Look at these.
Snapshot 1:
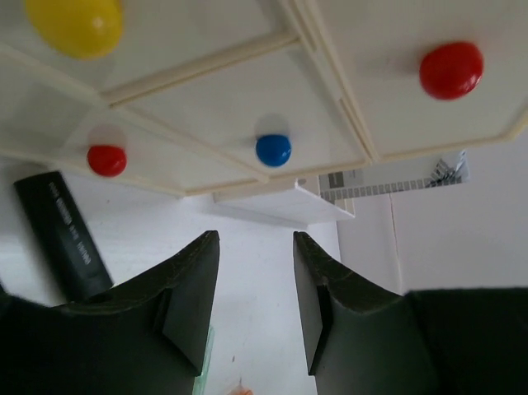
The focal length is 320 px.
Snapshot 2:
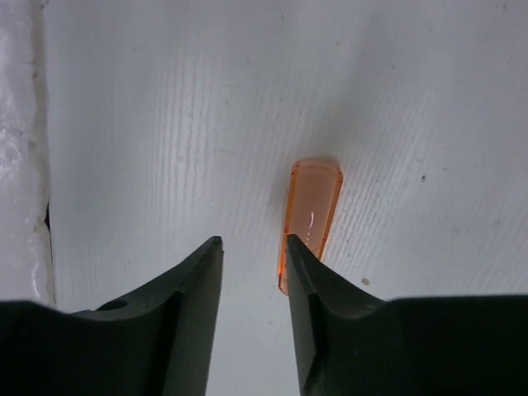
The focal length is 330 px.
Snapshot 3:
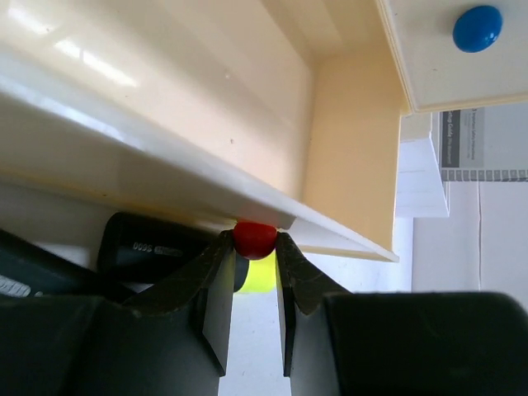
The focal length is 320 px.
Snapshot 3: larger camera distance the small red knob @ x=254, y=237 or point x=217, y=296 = small red knob @ x=254, y=237
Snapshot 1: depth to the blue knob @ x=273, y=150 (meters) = 0.17
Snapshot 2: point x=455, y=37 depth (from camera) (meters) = 0.15
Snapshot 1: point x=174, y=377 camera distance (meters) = 0.08
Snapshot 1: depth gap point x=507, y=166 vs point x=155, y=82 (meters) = 0.61
